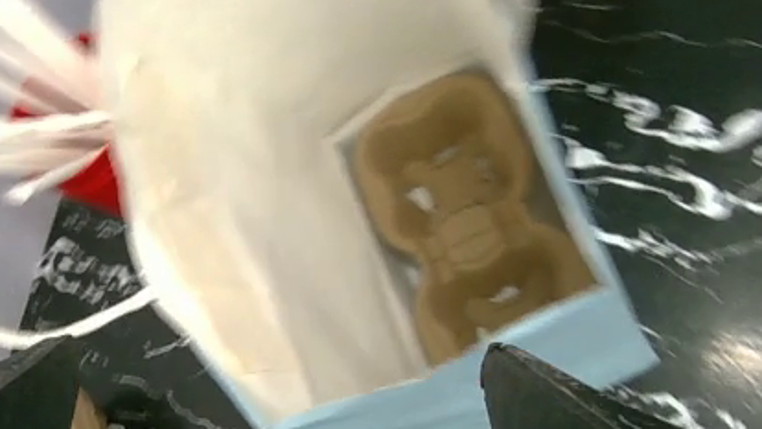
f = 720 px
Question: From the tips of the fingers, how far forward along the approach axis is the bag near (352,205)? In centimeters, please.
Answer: 24.4

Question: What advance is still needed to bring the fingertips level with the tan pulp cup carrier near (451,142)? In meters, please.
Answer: 0.300

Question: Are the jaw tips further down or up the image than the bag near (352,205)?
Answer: down

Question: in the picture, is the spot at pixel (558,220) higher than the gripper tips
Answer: yes

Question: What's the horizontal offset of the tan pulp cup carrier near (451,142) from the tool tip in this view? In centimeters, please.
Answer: 11.1 right

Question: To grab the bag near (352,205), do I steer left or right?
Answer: right

